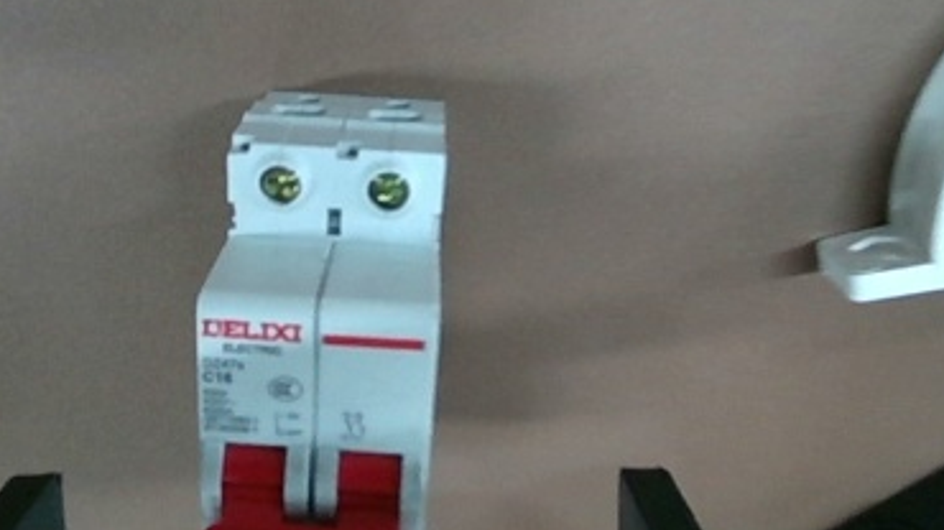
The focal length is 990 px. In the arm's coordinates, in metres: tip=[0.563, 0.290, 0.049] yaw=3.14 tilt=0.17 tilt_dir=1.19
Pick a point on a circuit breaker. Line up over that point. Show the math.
Circuit breaker: pixel (327, 335)
Spot straight below the gripper: (341, 492)
Error right in the image ≈ 0.001 m
Error up in the image ≈ 0.035 m
Image right, in the arm's axes = (cos(yaw), sin(yaw)) = (cos(3.14), sin(3.14)) = (-1.000, 0.002)
Image up, in the arm's axes = (-sin(yaw), cos(yaw)) = (-0.002, -1.000)
Move = error right * image right + error up * image up = 0.001 * (-1.000, 0.002) + 0.035 * (-0.002, -1.000) = (-0.001, -0.035) m
Target = tip + move = (0.563, 0.290) + (-0.001, -0.035) = (0.562, 0.255) m
Length of the move = sqrt((-0.001)^2 + (-0.035)^2) = 0.035 m
Lined up already (within 0.02 m)? 0.035 >= 0.02, so no
